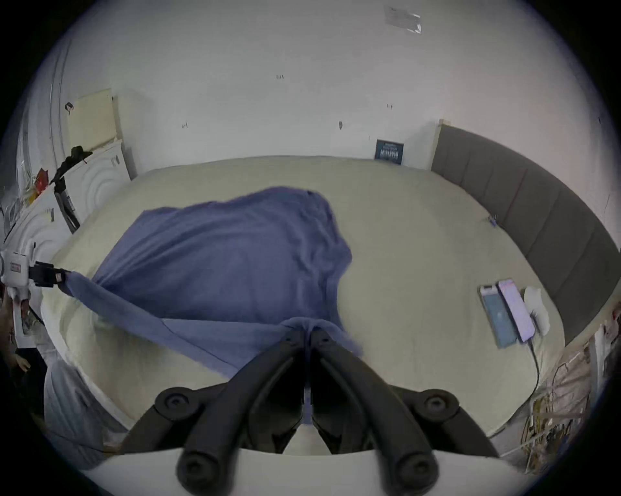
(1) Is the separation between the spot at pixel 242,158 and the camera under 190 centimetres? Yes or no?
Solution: yes
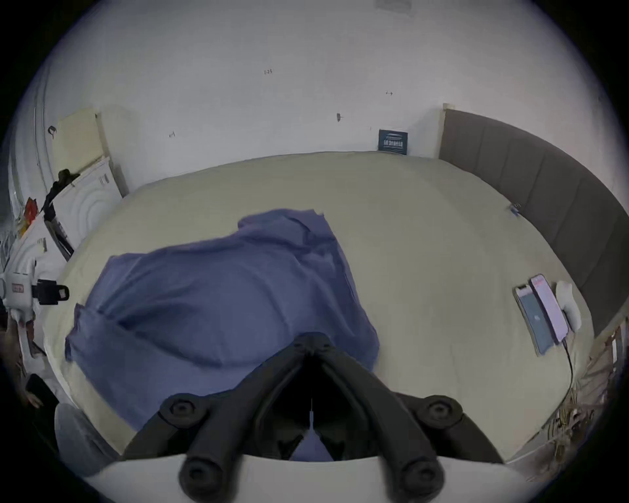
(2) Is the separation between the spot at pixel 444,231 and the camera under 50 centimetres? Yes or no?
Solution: yes
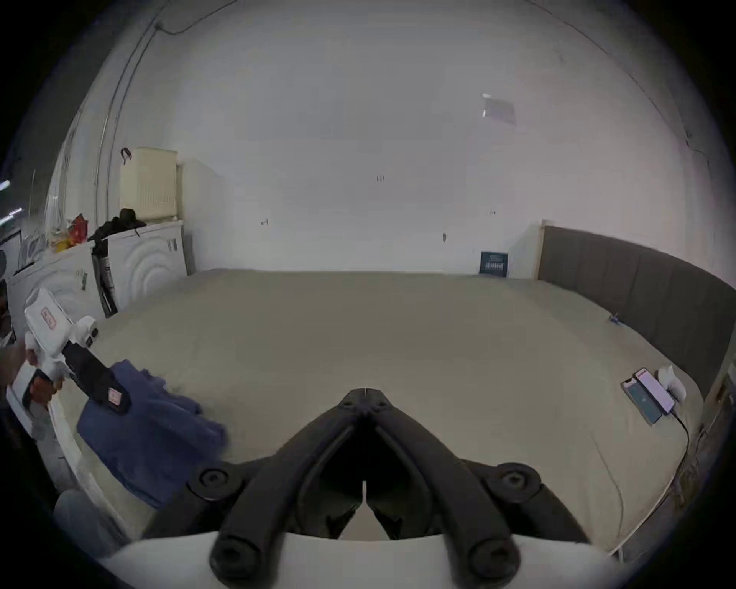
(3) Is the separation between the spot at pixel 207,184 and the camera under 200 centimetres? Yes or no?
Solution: yes
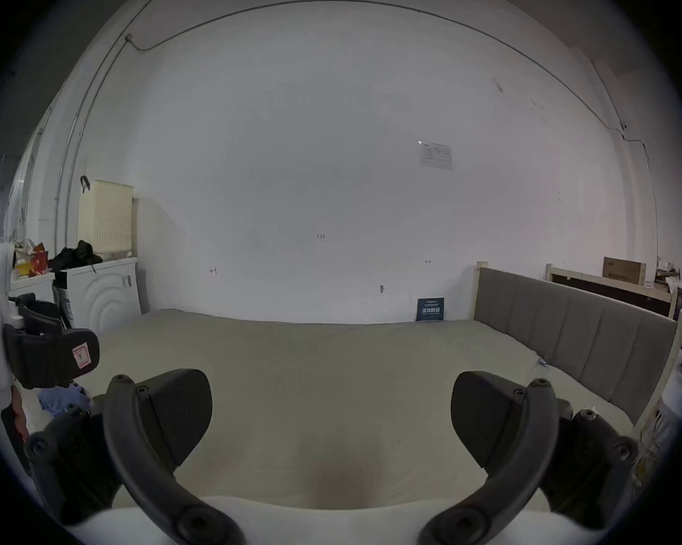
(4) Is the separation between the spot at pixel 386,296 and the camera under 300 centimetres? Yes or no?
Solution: yes
